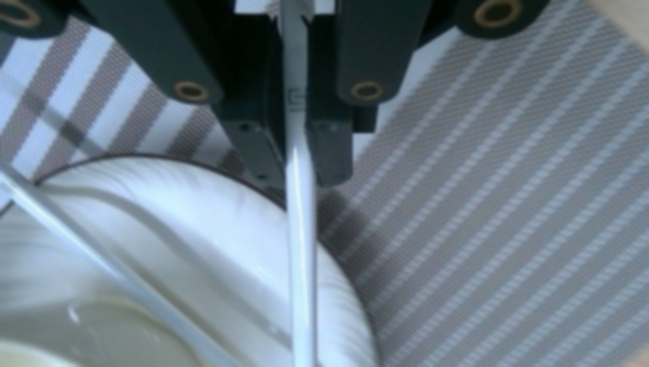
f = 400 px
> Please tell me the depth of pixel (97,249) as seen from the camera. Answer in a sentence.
From the lens, pixel (97,249) is about 17.5 cm away.
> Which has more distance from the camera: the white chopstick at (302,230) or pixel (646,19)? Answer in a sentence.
Of pixel (646,19) and the white chopstick at (302,230), the more remote from the camera is pixel (646,19).
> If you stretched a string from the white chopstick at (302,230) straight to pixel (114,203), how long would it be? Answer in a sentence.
The Euclidean distance from the white chopstick at (302,230) to pixel (114,203) measures 10.8 cm.
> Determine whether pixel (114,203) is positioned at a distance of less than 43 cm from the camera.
Yes.
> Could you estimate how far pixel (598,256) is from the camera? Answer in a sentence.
The distance from the camera to pixel (598,256) is 16.3 cm.
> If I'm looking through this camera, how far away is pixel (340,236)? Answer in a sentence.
From the viewpoint of this photo, pixel (340,236) is 17.8 cm away.
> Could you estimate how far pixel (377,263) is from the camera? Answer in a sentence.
The camera sees pixel (377,263) at a depth of 17.8 cm.
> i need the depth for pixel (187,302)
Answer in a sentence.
The distance from the camera to pixel (187,302) is 18.8 cm.
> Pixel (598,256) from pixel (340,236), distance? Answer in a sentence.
The distance separating pixel (598,256) and pixel (340,236) is roughly 11.0 cm.
